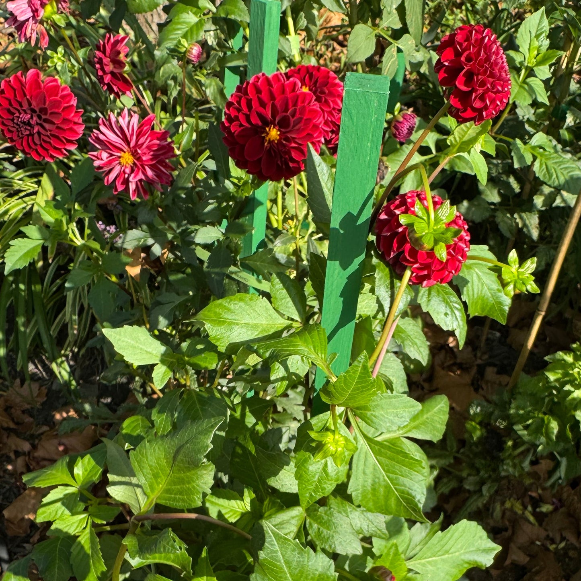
**Question:** Say whether pixel column 16, row 108 is located less than 2 m from the camera that shot this.
**Answer:** Yes

**Question:** Say whether the serrated green leaf near column 240, row 320 is located less than 1.7 m from the camera that shot this.
**Answer:** Yes

**Question:** Say whether the dark red dahlia bloom near column 271, row 126 is located less than 0.51 m from the camera that shot this.
**Answer:** No

**Question:** Say whether the dahlia stem near column 408, row 160 is located less than 1.7 m from the camera that shot this.
**Answer:** Yes

**Question:** Say whether the green plant stake near column 350, row 212 is located less than 0.3 m from the camera that shot this.
**Answer:** No

**Question:** Say whether pixel column 46, row 143 is located less than 2 m from the camera that shot this.
**Answer:** Yes

**Question:** The green leaf near column 389, row 476 is how far from the camera? Answer in a sentence.
**Answer:** The distance between the lens and the green leaf near column 389, row 476 is 0.813 m.

